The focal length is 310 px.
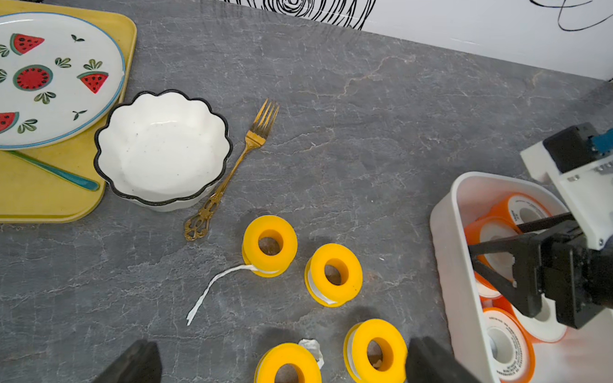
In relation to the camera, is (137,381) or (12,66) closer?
(137,381)

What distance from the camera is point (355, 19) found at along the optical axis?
23.19 inches

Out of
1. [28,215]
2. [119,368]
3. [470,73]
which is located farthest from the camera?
[470,73]

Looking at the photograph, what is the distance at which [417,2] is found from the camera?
0.573 metres

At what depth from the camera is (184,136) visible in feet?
1.214

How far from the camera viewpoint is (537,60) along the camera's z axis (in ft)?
2.263

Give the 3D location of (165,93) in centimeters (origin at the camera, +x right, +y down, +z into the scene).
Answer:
(-16.9, -11.0, 34.9)

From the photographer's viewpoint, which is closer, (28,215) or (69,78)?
(28,215)

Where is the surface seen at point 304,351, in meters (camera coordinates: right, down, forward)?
(-0.003, 0.137, 0.292)

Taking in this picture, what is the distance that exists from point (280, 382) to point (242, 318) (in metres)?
0.064

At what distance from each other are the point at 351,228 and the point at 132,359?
1.068 ft

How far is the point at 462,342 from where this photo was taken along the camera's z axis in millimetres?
336

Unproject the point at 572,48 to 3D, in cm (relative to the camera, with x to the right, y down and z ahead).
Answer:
(54.9, -28.1, 67.4)

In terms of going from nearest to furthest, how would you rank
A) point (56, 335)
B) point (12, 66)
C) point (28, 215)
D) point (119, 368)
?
point (119, 368)
point (56, 335)
point (28, 215)
point (12, 66)

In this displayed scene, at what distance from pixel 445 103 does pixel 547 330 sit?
33.7cm

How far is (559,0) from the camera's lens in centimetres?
59.1

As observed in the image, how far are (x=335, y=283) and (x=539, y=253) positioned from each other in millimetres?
185

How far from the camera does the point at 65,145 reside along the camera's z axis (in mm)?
329

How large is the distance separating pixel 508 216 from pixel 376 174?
0.520 ft

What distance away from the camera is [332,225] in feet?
1.258

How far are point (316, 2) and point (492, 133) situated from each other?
0.376 meters

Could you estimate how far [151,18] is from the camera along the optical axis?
1.493 feet

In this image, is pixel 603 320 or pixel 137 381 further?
pixel 603 320
